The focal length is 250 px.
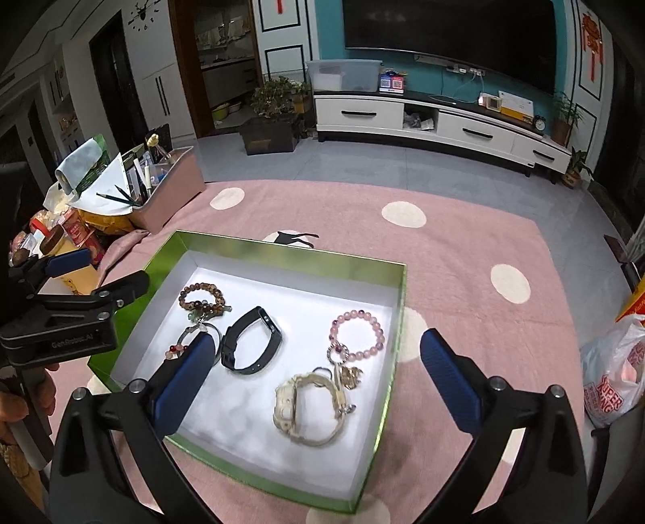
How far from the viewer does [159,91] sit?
1802mm

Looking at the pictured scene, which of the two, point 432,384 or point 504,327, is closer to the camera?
point 432,384

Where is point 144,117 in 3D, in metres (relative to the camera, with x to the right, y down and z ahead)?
(-2.143, -1.771, 2.079)

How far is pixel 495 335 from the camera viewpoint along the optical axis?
0.225m

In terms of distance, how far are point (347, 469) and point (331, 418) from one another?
5.3cm

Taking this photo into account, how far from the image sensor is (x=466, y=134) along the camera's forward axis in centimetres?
130.3

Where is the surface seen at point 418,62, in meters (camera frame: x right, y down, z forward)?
(0.719, -1.447, 1.255)

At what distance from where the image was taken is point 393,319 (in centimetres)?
22.3

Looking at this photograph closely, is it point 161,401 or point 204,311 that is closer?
point 161,401

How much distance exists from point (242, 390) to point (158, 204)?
373mm

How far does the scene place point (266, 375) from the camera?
226 mm

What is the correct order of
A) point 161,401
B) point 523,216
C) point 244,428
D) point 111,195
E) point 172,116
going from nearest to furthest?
point 161,401, point 244,428, point 111,195, point 523,216, point 172,116

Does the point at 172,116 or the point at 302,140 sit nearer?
the point at 302,140

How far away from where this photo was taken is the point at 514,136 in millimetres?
1154

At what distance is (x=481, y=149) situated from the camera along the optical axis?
1.334 meters

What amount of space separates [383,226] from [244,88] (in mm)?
3695

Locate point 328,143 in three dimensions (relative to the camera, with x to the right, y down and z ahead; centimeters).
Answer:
(6.8, -86.8, 167.7)

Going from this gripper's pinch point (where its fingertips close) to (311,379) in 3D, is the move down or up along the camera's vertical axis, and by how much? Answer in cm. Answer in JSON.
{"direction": "down", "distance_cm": 6.9}

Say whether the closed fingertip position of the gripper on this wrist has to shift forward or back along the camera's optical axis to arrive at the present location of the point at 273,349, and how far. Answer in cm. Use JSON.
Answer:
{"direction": "forward", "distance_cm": 9.7}

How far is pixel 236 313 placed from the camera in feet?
0.908

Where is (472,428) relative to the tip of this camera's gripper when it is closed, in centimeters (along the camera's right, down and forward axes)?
(4.8, 1.7, -7.4)

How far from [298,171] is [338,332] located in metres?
1.333

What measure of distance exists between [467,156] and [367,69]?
928mm

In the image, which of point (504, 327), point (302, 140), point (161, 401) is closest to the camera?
point (161, 401)

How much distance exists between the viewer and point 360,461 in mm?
160

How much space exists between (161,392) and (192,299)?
259mm

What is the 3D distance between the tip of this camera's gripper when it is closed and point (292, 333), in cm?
13.6
